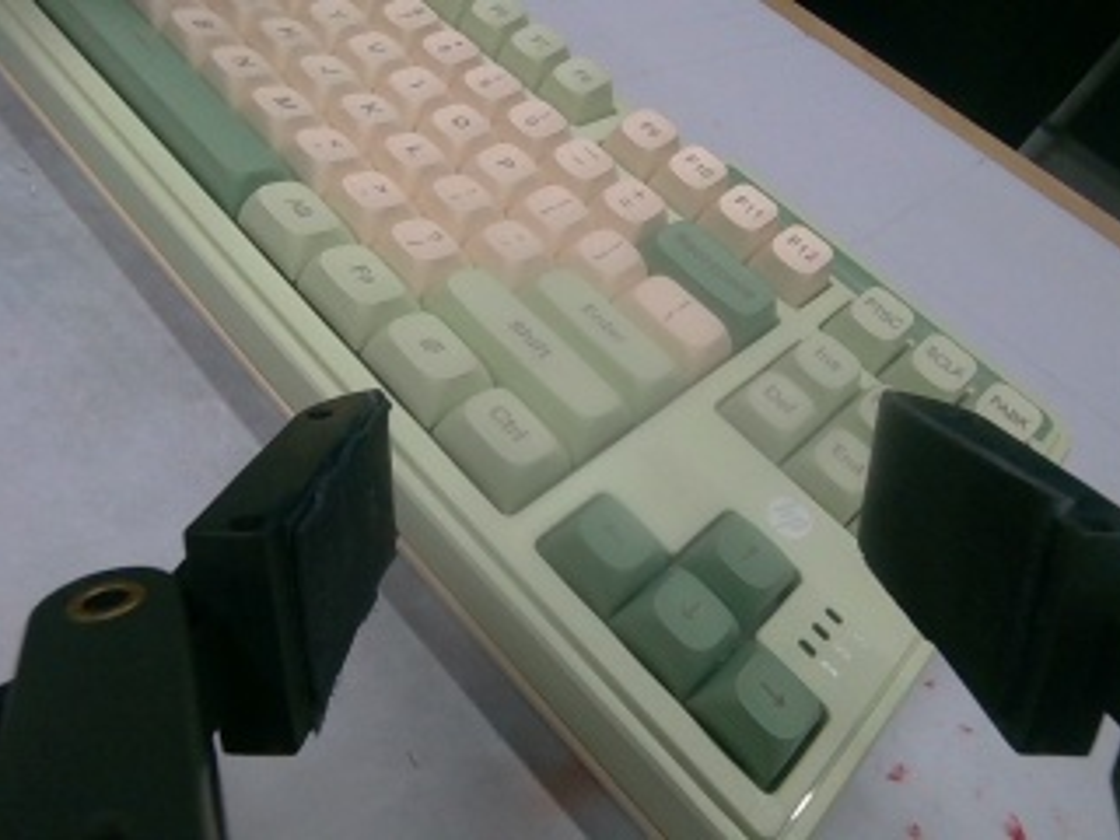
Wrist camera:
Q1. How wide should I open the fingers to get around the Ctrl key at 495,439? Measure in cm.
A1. 2.1 cm.

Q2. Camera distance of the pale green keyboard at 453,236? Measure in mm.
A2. 181 mm.

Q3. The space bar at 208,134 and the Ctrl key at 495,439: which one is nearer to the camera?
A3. The Ctrl key.

